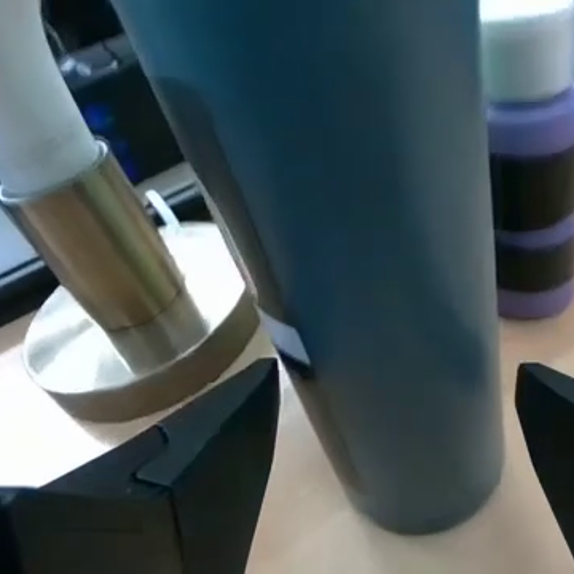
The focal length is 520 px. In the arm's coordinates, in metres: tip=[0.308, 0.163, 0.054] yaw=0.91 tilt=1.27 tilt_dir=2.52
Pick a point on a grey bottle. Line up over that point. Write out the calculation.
Grey bottle: at (332, 239)
Going straight down, the gripper lands at: (417, 510)
Gap right in the image ≈ -0.007 m
Gap up in the image ≈ -0.009 m (measured parallel to the ground, though from here the point appears above the landing spot)
Image right, in the arm's axes = (cos(yaw), sin(yaw)) = (cos(0.91), sin(0.91)) = (0.614, 0.790)
Image up, in the arm's axes = (-sin(yaw), cos(yaw)) = (-0.790, 0.614)
Move = gap right · image right + gap up · image up = -0.007 · (0.614, 0.790) + (-0.009) · (-0.790, 0.614) = (0.003, -0.011) m
New position = tip + move = (0.308, 0.163) + (0.003, -0.011) = (0.311, 0.152) m
Length of the move = √(0.003² + (-0.011)²) = 0.011 m
Lined up before moving (within 0.02 m)? 0.011 < 0.02, so yes
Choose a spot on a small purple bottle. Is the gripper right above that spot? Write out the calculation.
Small purple bottle: at (534, 192)
Going straight down, the gripper lands at: (417, 510)
Gap right in the image ≈ 0.044 m
Gap up in the image ≈ 0.059 m
Image right, in the arm's axes = (cos(yaw), sin(yaw)) = (cos(0.91), sin(0.91)) = (0.614, 0.790)
Image up, in the arm's axes = (-sin(yaw), cos(yaw)) = (-0.790, 0.614)
Move = gap right · image right + gap up · image up = 0.044 · (0.614, 0.790) + 0.059 · (-0.790, 0.614) = (-0.020, 0.071) m
New position = tip + move = (0.308, 0.163) + (-0.020, 0.071) = (0.288, 0.234) m
Length of the move = √((-0.020)² + 0.071²) = 0.074 m
Lined up (within 0.02 m)? 0.074 ≥ 0.02, so no
